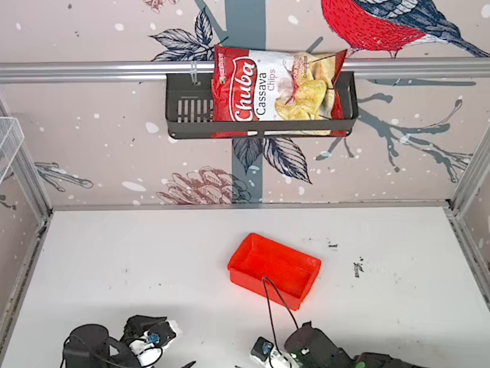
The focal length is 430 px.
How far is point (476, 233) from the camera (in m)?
1.22
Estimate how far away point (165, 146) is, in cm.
113.2
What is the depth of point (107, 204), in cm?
127.5
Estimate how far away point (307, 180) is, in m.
1.23
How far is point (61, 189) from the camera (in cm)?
122.8
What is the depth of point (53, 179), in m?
1.20
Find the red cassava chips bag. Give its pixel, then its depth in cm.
(250, 83), 89.0 cm
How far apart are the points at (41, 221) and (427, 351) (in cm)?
108.1
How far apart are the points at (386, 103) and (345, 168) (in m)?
0.21
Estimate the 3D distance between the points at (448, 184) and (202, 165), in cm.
69.5
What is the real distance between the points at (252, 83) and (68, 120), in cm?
48.4
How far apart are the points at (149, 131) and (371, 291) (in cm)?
68.4
